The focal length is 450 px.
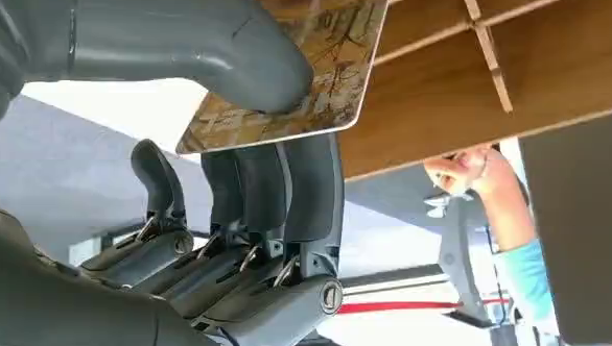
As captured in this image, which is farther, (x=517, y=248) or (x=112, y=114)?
(x=517, y=248)

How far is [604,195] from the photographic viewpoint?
0.895 feet

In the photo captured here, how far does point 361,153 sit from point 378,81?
0.139ft

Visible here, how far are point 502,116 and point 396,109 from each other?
0.174ft

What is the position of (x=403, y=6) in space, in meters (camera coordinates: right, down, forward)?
(0.041, -0.071, 0.196)

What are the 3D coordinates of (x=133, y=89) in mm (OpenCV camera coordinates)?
(-139, -67, 364)

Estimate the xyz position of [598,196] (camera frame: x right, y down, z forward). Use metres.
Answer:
(0.178, 0.014, 0.274)

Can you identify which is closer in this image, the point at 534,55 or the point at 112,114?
the point at 534,55

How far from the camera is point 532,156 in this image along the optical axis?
1.021 ft

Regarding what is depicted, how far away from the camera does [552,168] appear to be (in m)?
0.298

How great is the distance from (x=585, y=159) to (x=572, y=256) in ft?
0.226

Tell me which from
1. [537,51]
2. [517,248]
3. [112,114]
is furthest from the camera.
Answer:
[517,248]

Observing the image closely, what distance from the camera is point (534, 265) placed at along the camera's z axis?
79.3cm

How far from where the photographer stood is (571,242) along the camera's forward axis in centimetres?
26.7

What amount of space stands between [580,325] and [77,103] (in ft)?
1.314

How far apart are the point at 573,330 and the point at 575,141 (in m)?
0.128

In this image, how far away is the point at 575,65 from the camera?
0.676 ft

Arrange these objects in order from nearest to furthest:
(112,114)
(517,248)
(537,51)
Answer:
(537,51) < (112,114) < (517,248)

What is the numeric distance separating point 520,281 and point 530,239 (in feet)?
0.259

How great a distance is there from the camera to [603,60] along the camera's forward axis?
7.93 inches

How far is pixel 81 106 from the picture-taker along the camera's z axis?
39.3cm

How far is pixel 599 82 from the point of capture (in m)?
0.199
